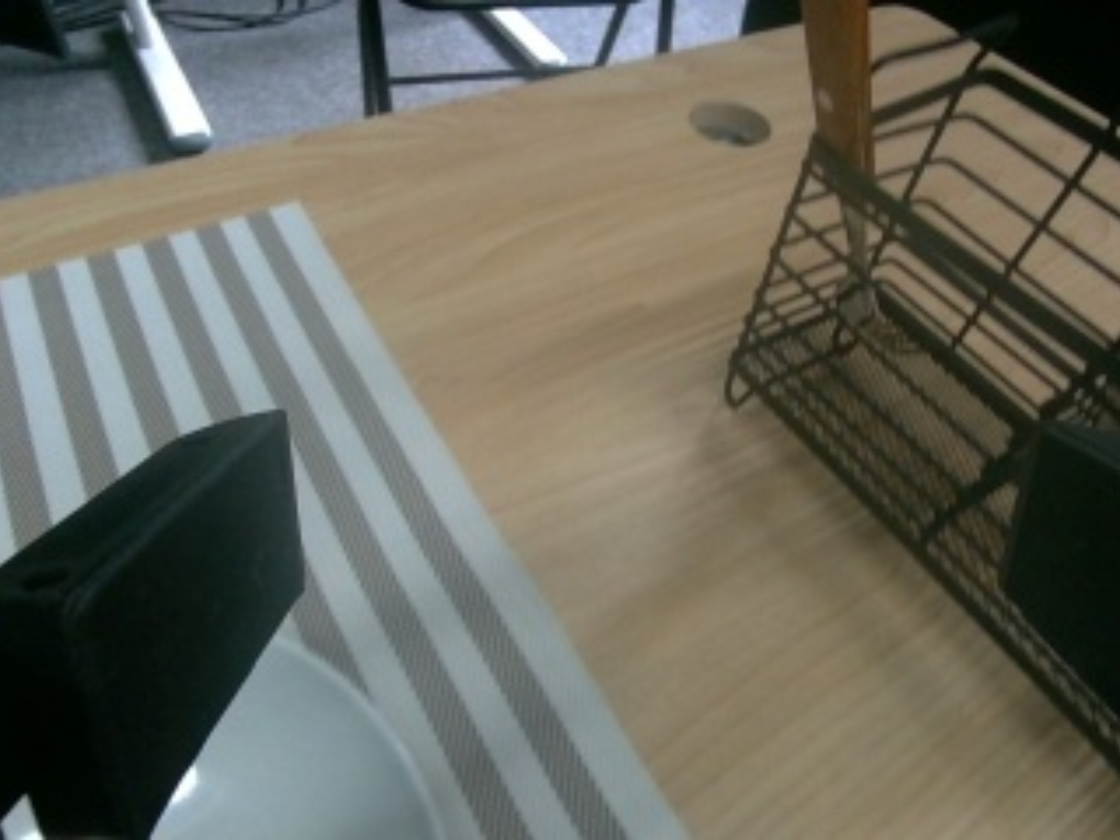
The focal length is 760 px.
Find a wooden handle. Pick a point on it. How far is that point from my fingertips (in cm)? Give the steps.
Where the fingertips would meet: pixel (645, 471), depth: about 11.4 cm
Wooden handle: pixel (841, 127), depth: about 19.9 cm
Ahead = object depth - fingertip depth = 19.9 - 11.4 = 8.5 cm
Right of the fingertips: about 5.9 cm
Down from the fingertips: about -8.5 cm
Total distance = sqrt(ahead^2 + right^2 + down^2) = sqrt(8.5^2 + 5.9^2 + (-8.5)^2) = 13.4 cm
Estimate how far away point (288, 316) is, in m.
0.317
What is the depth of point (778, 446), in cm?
30.0
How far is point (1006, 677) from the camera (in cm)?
24.9
